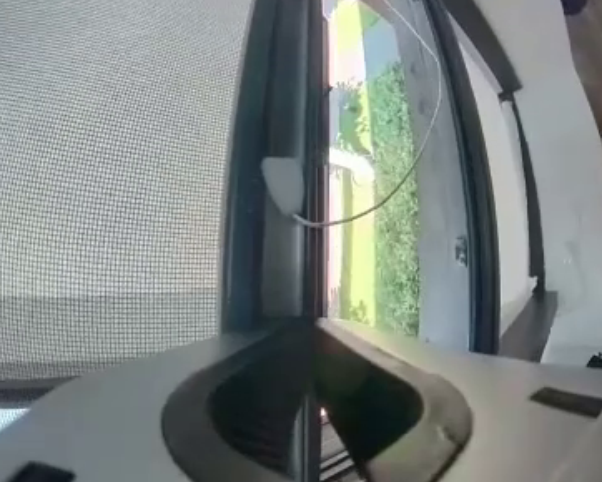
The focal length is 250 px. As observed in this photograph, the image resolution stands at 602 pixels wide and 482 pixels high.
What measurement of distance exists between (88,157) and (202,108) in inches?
6.87

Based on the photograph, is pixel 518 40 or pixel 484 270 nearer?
pixel 484 270

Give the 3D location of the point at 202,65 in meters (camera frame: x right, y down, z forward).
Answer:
(-0.159, -0.266, 0.316)

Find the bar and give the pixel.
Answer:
(288, 100)

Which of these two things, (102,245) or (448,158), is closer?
(102,245)

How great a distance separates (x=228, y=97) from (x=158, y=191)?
19.7 cm

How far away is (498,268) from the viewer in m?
0.282

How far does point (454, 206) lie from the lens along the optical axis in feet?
1.039

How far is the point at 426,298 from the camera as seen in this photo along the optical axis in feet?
1.197

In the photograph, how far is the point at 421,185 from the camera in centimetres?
38.1

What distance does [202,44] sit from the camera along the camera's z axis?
30.9 cm

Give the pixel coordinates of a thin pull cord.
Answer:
[376,206]

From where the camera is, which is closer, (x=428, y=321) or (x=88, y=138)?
(x=88, y=138)

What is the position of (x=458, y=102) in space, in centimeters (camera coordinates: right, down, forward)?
(23.0, -19.4, 28.9)

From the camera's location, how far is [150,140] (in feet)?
0.900

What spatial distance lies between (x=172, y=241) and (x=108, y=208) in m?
0.088

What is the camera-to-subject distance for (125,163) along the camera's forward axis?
254 millimetres

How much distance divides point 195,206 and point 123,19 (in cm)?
28.2

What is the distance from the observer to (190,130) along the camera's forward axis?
0.317m
